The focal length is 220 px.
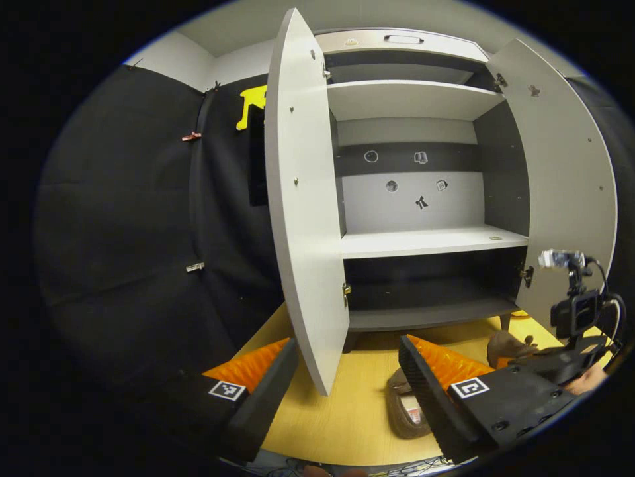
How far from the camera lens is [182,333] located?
2.325 ft

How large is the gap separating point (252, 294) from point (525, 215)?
3.815 feet

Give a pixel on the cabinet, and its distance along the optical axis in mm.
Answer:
(432,314), 440 mm

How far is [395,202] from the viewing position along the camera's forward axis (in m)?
0.658

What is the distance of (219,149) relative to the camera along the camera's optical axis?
0.892 meters

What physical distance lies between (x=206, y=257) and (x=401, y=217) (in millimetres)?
874

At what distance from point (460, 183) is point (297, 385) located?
847mm

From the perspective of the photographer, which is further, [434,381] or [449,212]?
[449,212]

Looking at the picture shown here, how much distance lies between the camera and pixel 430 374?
7.6cm

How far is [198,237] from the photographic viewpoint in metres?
0.894

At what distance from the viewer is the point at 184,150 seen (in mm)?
797

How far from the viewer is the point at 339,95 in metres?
0.438

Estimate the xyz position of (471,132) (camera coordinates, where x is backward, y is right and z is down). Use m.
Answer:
(-0.519, 0.537, -0.448)

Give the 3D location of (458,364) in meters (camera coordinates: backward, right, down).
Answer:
(-0.077, 0.075, 0.081)

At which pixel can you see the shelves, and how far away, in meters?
(432, 241), 0.439 meters

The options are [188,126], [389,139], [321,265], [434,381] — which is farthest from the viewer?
[188,126]

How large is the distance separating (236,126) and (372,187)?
30.95 inches

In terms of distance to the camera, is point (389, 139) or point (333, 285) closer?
point (333, 285)

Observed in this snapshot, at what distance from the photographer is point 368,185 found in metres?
0.669
